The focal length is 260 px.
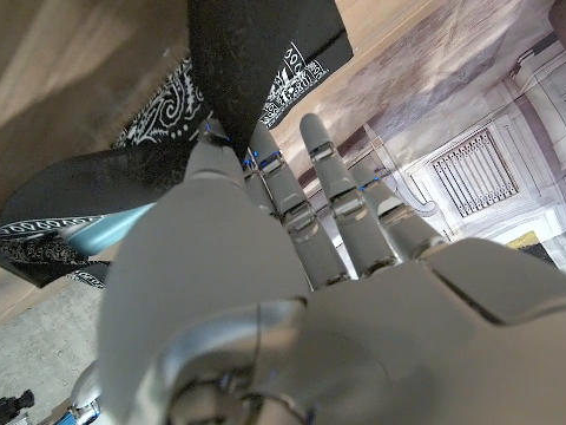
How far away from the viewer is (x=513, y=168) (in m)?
0.646

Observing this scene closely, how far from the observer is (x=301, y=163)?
83.0cm

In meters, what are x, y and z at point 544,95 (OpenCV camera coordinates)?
(0.608, -0.250, 0.592)

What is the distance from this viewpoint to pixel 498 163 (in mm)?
652

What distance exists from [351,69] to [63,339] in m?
1.054

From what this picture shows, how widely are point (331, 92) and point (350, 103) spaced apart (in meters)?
0.061

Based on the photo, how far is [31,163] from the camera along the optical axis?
6.52 inches

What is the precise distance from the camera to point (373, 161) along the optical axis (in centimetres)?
74.0

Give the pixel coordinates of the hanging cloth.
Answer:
[263,47]

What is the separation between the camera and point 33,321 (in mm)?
753

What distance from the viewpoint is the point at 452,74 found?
2.105ft

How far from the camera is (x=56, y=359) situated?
75.5 centimetres

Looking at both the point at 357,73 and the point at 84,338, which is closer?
the point at 357,73

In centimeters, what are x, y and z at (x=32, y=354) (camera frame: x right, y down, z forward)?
(-67.0, 35.2, 72.2)

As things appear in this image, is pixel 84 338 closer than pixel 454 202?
No

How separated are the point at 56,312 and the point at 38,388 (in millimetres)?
184

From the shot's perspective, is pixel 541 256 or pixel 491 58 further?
pixel 541 256

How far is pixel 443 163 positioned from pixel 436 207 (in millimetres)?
120
